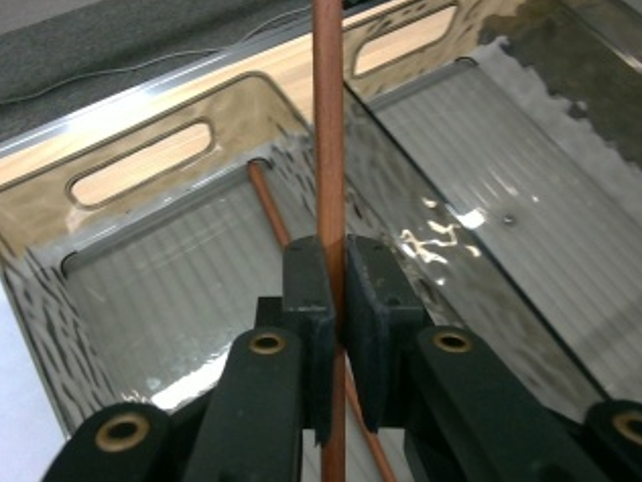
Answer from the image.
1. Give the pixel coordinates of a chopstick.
(330,151)
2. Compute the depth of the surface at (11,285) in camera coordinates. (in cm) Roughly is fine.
18 centimetres.
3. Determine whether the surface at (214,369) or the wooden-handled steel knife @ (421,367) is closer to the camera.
Not in view.
